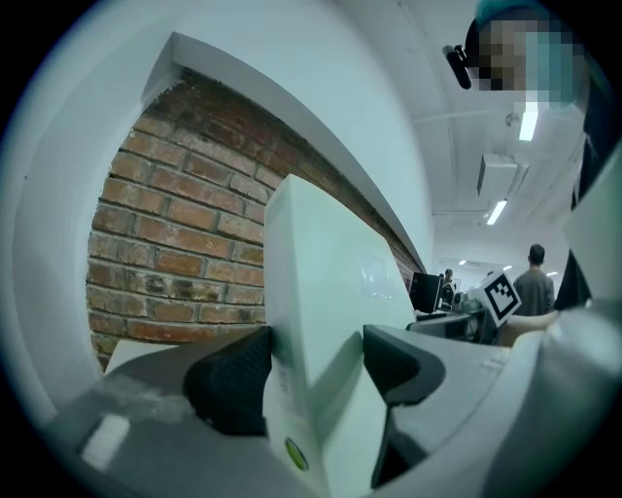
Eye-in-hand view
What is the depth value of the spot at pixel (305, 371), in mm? 61 millimeters.
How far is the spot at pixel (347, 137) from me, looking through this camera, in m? 0.403 meters.
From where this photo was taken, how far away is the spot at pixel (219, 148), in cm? 29.1 centimeters.
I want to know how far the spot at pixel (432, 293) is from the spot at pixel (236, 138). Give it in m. 2.104 meters.
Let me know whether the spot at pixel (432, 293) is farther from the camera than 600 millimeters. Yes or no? Yes.
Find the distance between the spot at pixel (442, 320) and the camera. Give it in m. 0.141 meters.
